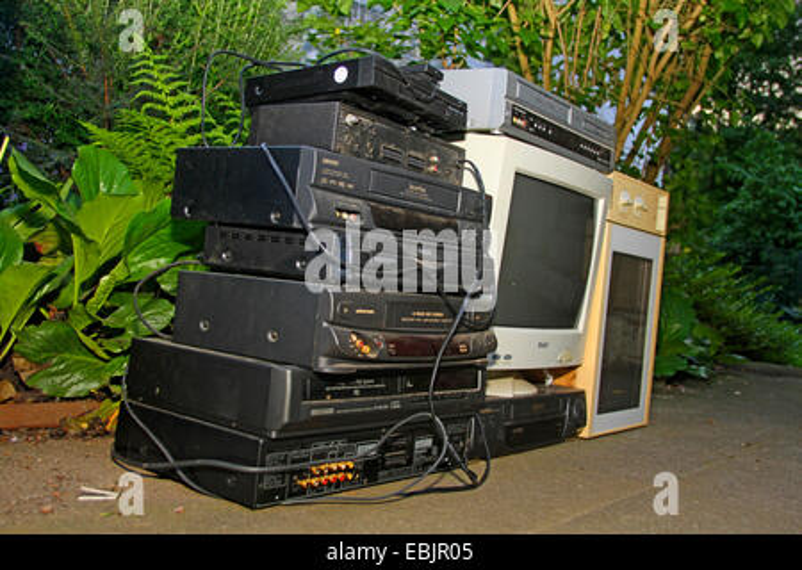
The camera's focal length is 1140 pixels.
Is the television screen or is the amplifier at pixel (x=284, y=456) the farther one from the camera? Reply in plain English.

I'd go with the television screen.

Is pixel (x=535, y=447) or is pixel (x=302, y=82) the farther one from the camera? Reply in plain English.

I'd go with pixel (x=535, y=447).

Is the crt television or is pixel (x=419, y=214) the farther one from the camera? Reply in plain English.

I'd go with the crt television.

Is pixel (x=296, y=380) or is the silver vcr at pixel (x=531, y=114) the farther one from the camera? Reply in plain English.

I'd go with the silver vcr at pixel (x=531, y=114).

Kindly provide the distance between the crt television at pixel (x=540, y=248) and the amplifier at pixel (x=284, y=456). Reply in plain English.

Just about 0.66 m.

